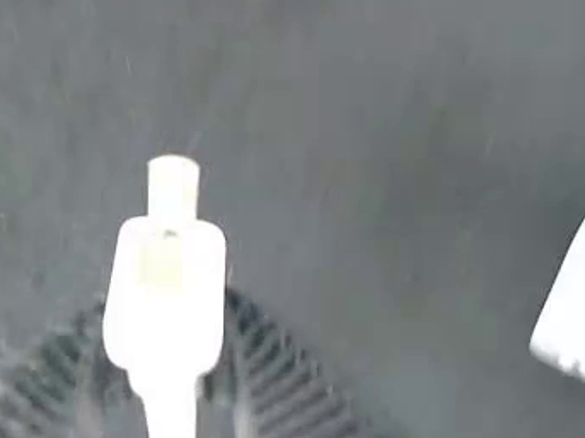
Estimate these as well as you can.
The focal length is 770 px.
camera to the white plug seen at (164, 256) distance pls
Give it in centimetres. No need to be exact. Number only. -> 11
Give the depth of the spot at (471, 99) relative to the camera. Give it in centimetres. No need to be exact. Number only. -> 23
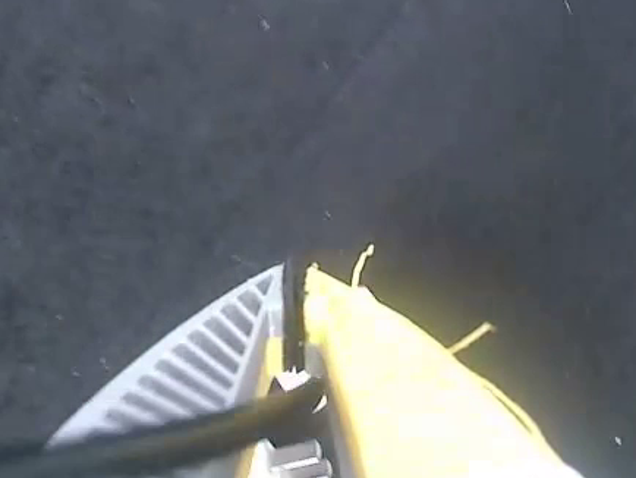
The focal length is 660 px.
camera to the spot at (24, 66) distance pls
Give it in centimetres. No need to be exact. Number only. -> 18
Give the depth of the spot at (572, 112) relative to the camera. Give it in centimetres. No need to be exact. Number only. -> 21
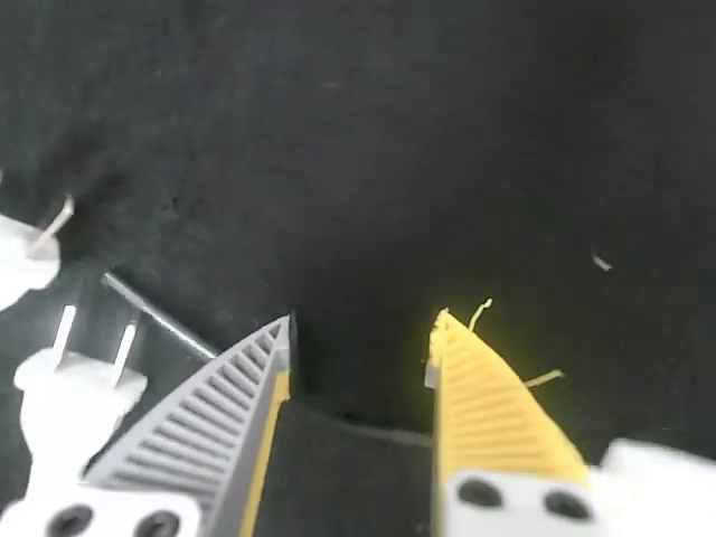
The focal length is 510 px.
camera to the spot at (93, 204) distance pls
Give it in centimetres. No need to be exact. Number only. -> 11
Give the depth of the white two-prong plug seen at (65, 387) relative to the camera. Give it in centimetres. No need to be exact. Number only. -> 11
